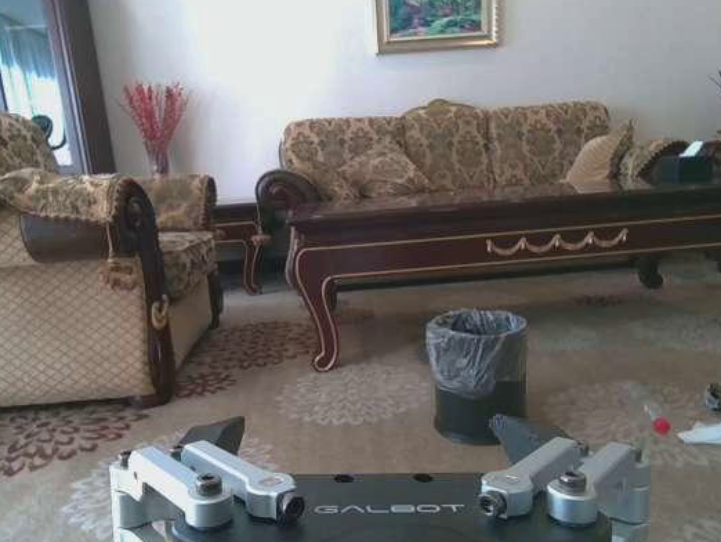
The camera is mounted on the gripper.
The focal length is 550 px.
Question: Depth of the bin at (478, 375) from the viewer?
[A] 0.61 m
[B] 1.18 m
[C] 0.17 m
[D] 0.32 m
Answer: [B] 1.18 m

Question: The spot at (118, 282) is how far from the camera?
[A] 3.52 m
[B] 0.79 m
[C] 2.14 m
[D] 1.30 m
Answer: [D] 1.30 m

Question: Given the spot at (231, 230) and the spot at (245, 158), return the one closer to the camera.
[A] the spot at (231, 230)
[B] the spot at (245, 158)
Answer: [A] the spot at (231, 230)

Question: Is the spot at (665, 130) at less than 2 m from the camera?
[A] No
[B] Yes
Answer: [A] No

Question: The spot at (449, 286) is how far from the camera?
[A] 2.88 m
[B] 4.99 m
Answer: [A] 2.88 m

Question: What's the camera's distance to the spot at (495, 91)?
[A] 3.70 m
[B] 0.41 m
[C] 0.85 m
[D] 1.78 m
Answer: [A] 3.70 m

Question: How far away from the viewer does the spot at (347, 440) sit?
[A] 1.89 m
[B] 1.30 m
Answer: [B] 1.30 m

